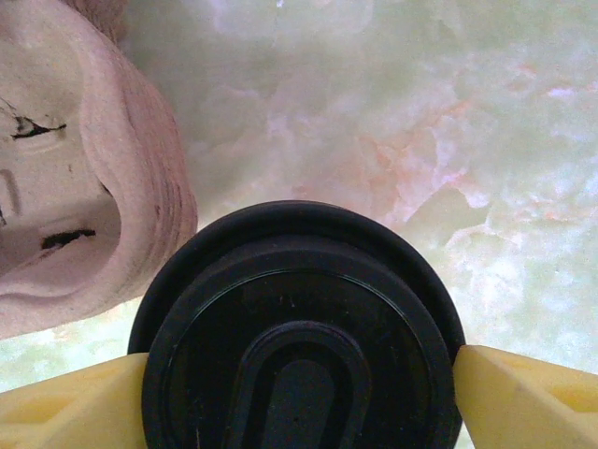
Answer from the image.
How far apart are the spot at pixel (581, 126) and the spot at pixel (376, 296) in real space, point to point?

about 20.0 cm

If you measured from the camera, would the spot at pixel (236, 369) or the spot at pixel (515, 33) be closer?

the spot at pixel (236, 369)

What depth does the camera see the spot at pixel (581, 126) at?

about 20.5 cm

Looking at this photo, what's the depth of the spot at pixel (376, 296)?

about 8.4 cm

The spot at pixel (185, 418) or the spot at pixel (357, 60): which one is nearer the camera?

the spot at pixel (185, 418)

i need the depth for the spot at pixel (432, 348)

about 8.4 cm

